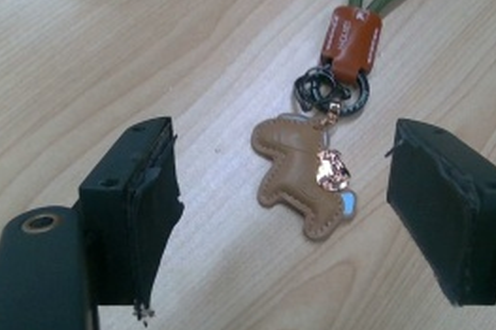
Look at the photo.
**Jaw opening for the orange leather clasp, in inches? A rough figure will do.**
1 in

**Between the orange leather clasp at (353,31) and the keychain at (306,178), what's the distance, in inches? A rough figure will do.**
3 in

**What's the depth of the orange leather clasp in this frame, in inches? A rough figure will do.**
8 in

